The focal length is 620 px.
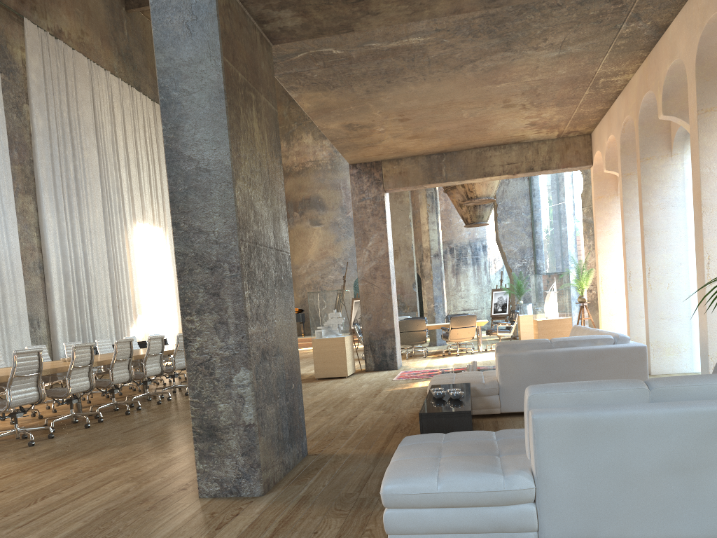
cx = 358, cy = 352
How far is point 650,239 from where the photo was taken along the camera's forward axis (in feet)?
26.0

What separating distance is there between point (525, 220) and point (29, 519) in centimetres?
1553

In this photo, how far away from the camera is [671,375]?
7873 millimetres

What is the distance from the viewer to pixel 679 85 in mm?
6778

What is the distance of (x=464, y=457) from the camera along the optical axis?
9.90 feet

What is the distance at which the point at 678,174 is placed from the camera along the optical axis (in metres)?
7.79

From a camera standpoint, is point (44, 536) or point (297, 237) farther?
point (297, 237)

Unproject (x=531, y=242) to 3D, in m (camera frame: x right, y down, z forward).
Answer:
(4.81, -3.06, 17.07)

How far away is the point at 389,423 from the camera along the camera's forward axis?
20.1 feet

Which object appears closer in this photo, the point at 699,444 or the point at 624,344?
the point at 699,444

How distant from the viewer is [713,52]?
19.0 ft

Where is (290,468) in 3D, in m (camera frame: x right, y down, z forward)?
(-0.50, 0.86, 4.56)

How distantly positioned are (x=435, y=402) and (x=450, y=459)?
72.7 inches

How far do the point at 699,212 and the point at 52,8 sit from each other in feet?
54.7

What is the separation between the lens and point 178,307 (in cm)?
2117

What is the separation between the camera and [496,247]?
24.6 metres

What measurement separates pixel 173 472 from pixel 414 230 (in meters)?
21.3

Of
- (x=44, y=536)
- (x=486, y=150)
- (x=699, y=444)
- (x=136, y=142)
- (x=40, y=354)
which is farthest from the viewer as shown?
(x=136, y=142)

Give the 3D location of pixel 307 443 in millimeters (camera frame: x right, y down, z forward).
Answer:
(-460, 811, 5496)

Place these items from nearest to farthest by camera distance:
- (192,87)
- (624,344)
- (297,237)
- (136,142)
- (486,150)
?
(192,87) → (624,344) → (486,150) → (136,142) → (297,237)

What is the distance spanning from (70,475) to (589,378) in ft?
15.2

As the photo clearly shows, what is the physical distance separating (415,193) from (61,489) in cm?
2197

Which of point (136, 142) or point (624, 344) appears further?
point (136, 142)
